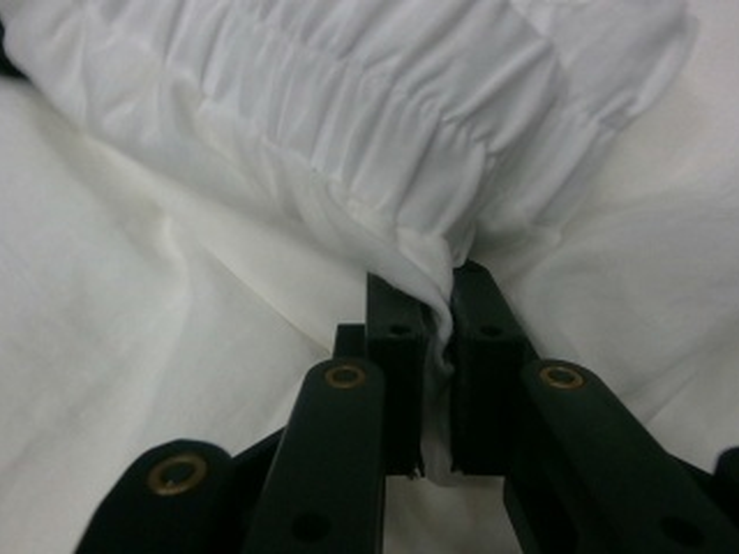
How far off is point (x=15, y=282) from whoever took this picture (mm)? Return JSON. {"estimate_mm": 127}
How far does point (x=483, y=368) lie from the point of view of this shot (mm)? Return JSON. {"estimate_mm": 75}
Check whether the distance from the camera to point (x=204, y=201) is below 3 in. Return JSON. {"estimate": false}
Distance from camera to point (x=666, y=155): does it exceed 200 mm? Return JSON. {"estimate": false}
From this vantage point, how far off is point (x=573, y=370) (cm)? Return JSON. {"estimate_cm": 7.2}
